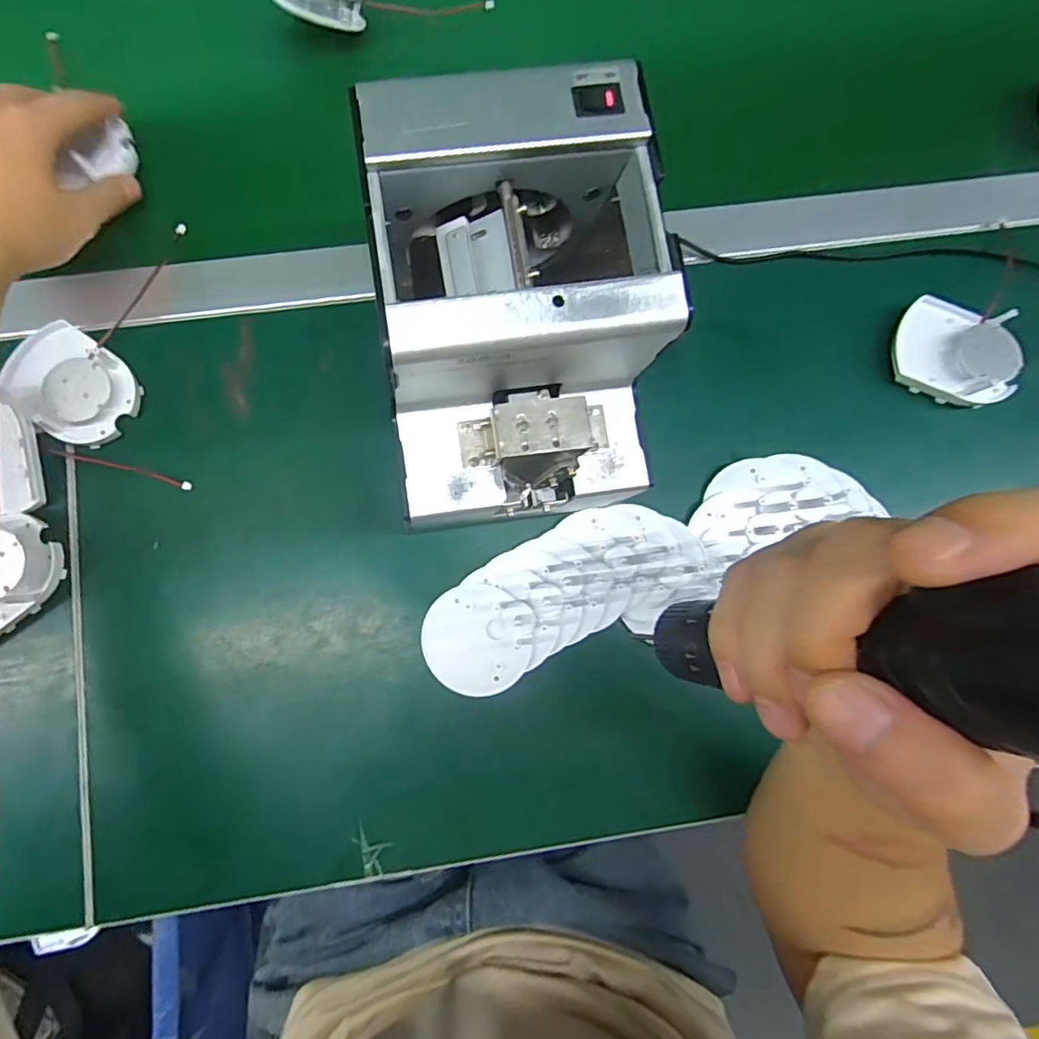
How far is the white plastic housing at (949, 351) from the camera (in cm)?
37.2
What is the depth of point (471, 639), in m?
0.342
